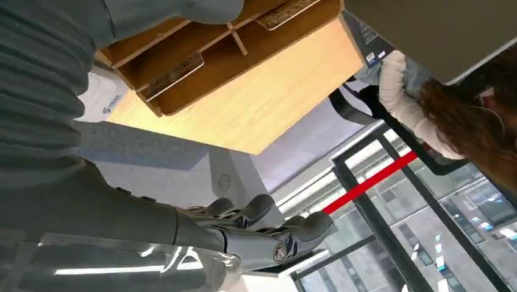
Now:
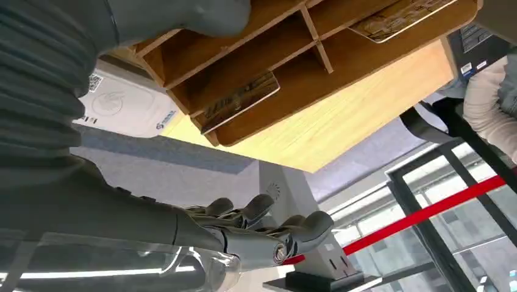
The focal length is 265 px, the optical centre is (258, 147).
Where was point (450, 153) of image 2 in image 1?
[382, 138]
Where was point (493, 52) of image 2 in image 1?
[388, 44]
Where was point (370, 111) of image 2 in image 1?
[300, 95]
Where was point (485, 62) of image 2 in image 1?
[384, 52]
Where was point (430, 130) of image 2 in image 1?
[356, 114]
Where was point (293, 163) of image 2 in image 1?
[238, 146]
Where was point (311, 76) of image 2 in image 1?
[232, 57]
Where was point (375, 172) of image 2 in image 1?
[321, 159]
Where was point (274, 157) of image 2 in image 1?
[219, 140]
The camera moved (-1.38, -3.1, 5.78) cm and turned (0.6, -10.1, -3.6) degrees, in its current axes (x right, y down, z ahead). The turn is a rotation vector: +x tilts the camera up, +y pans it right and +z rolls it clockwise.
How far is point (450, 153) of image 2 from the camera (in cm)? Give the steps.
Same point in image 1: (382, 138)
Lens distortion: small
With the camera's turn undone = (382, 138) rotated by (-0.6, 10.1, 3.6) degrees = (445, 150)
Parallax in x = 445 - 450 = -5 px, too small to triangulate
Estimated depth ≈ 247.8 cm
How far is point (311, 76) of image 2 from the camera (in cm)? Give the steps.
Same point in image 1: (232, 57)
Lens distortion: small
With the camera's turn undone = (232, 57) rotated by (-0.6, 10.1, 3.6) degrees = (284, 60)
Parallax in x = 284 - 311 = -27 px
Pixels from centre = 284 - 258 = 26 px
Depth = (focal length * move right - pixels from centre * move ahead) / parallax = (265 * (-1.38) - 26 * 5.78) / (-27) = (-365.7 - 150.28) / (-27) = -515.98 / (-27) = 19.1 cm
